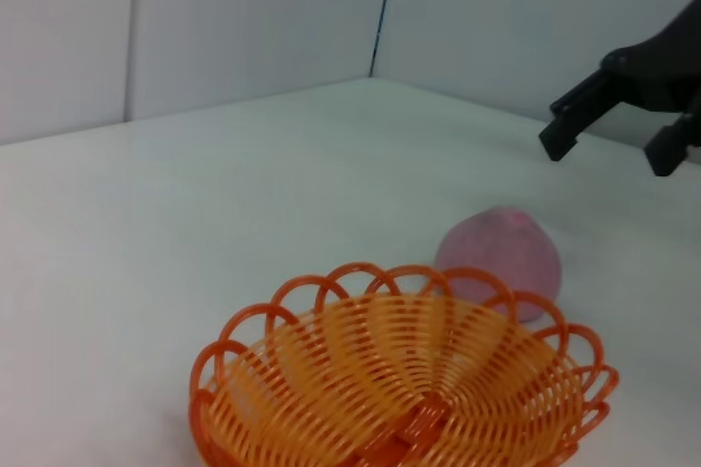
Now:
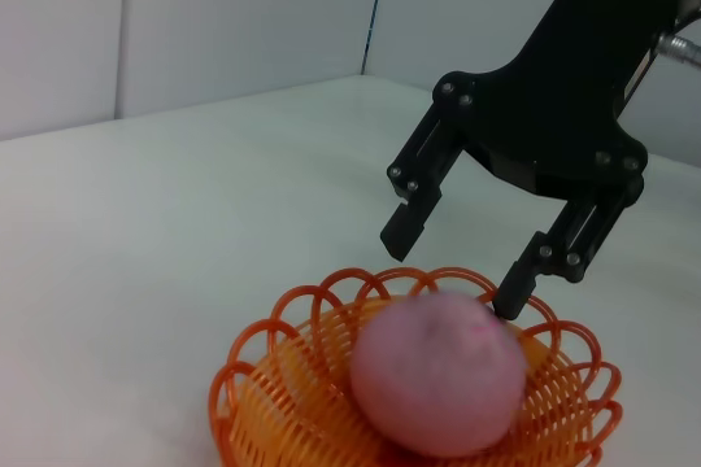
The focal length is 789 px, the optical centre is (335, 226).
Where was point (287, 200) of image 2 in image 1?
[294, 201]
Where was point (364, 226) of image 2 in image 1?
[371, 227]
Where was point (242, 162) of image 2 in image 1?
[249, 164]
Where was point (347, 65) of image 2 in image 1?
[354, 68]
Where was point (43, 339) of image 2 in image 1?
[49, 338]
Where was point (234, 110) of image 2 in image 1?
[242, 113]
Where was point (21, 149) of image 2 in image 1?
[29, 151]
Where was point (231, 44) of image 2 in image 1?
[240, 47]
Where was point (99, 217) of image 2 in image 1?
[106, 217]
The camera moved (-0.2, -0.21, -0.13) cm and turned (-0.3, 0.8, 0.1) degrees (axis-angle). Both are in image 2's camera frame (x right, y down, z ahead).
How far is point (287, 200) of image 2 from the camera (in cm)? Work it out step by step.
In image 1: (294, 201)
Lens distortion: small
Corrected for the turn = (294, 201) rotated by (0.3, -0.8, -0.1) degrees = (283, 197)
Disparity in x = 283 - 287 = -4 px, too small to triangulate
Depth by eye ≈ 52.0 cm
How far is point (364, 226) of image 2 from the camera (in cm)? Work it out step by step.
In image 1: (371, 227)
Lens distortion: small
Corrected for the turn = (371, 227) rotated by (0.3, -0.8, -0.1) degrees = (360, 223)
Disparity in x = 360 - 364 = -4 px, too small to triangulate
Depth by eye ≈ 50.3 cm
